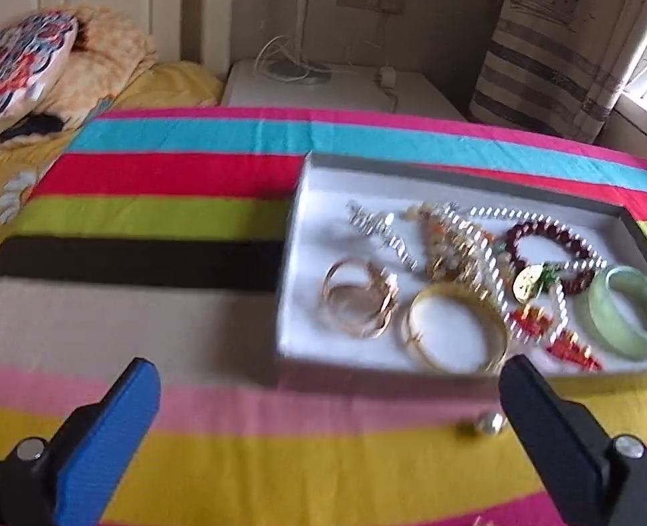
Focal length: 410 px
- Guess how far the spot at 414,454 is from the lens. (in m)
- ~0.172 m
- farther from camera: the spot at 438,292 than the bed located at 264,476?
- Yes
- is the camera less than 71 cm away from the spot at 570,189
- Yes
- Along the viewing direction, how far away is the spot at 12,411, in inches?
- ~6.0 in
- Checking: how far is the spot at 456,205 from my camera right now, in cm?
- ~30.6 cm
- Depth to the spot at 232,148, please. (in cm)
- ~34.3 cm
